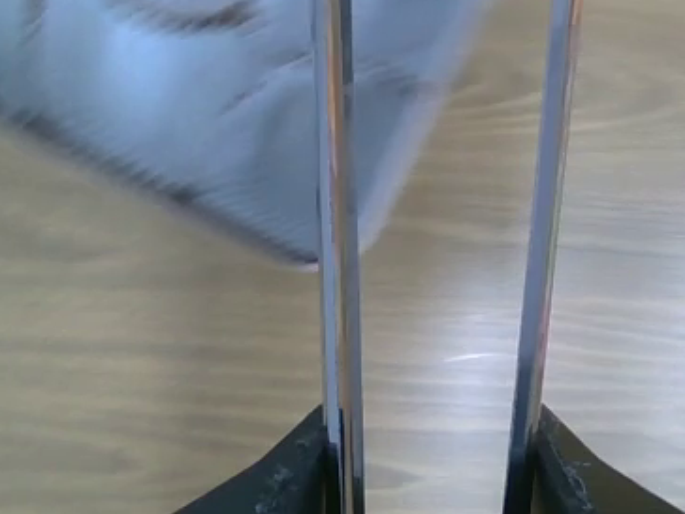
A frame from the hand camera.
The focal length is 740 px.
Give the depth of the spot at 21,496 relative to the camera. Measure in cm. around 33.6 centimeters
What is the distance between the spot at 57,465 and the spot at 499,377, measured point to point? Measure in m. around 0.197 meters
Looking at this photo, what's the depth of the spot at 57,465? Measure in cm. around 33.1 centimeters
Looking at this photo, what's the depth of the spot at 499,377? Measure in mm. around 298 millimeters
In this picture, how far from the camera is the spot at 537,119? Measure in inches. around 10.9 inches
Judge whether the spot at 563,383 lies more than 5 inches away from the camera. yes
